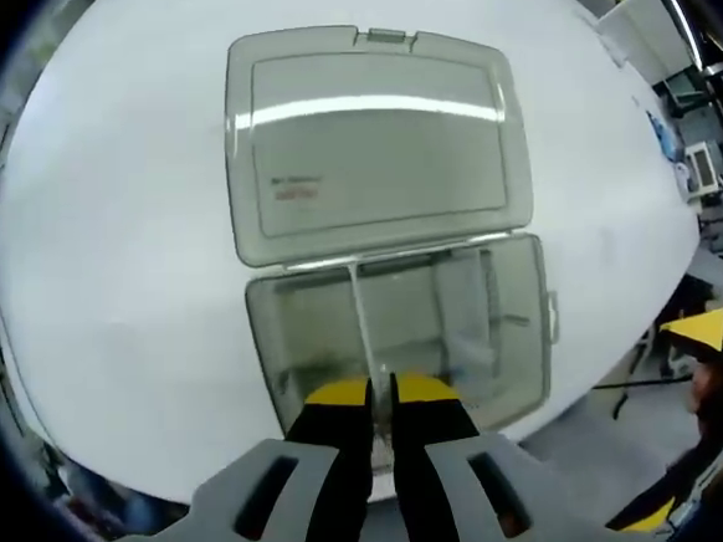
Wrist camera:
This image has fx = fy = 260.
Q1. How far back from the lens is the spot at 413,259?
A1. The distance from the camera to the spot at 413,259 is 16.7 cm.

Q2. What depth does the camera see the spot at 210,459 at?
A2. From the viewpoint of this photo, the spot at 210,459 is 14.2 cm away.

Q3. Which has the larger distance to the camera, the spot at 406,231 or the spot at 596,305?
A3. In this photo, of the spot at 406,231 and the spot at 596,305, the more distant one is the spot at 596,305.

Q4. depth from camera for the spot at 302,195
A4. From the viewpoint of this photo, the spot at 302,195 is 11.9 cm away.

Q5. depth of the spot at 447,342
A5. From the viewpoint of this photo, the spot at 447,342 is 17.0 cm away.

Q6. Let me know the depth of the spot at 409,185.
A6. Seen from the camera, the spot at 409,185 lies at a depth of 12.8 cm.

